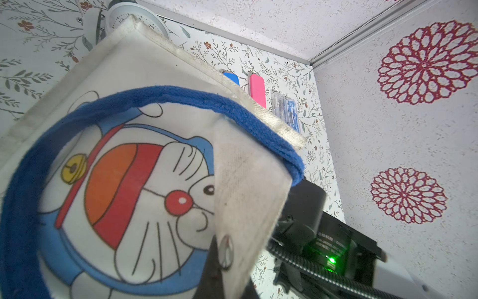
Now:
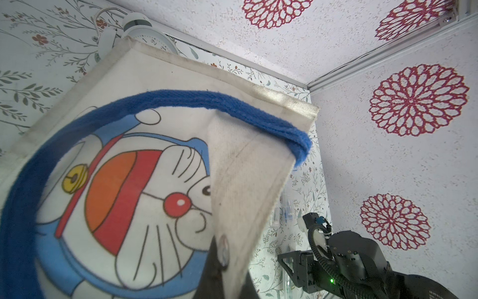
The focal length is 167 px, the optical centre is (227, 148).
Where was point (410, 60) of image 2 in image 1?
[422, 20]
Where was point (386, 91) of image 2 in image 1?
[396, 58]
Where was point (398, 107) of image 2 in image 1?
[410, 73]
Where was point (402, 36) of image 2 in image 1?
out of view
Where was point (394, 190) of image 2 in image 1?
[407, 163]
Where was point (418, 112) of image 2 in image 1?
[432, 77]
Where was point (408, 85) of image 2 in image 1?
[421, 48]
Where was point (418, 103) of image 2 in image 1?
[431, 67]
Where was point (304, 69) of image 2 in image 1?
[305, 43]
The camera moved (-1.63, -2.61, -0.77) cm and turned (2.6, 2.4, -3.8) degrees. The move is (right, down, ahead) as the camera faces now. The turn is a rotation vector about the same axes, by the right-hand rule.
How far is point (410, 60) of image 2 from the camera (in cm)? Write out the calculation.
Match in image 1: (422, 20)
Lens distortion: small, but non-square pixels can throw off triangulation
Estimated depth: about 53.8 cm
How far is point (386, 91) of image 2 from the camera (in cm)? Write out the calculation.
Match in image 1: (396, 58)
Lens distortion: small, but non-square pixels can throw off triangulation
Estimated depth: about 58.2 cm
